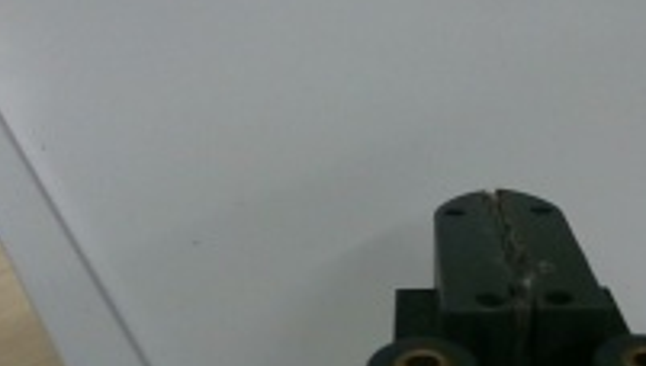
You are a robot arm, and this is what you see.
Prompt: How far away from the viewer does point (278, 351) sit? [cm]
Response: 9.7 cm.

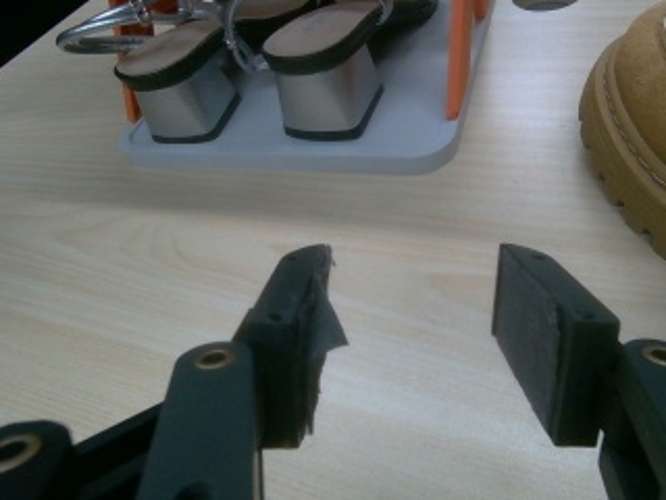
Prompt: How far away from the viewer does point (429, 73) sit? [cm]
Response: 27.7 cm.

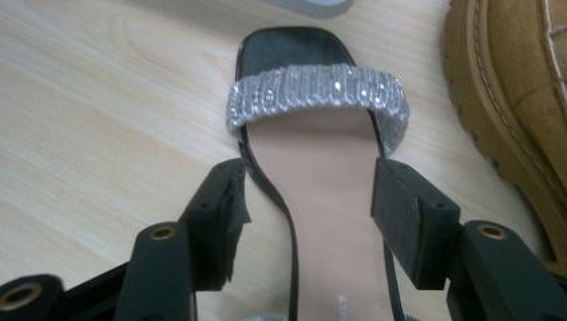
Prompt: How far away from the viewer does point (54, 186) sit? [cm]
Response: 19.2 cm.

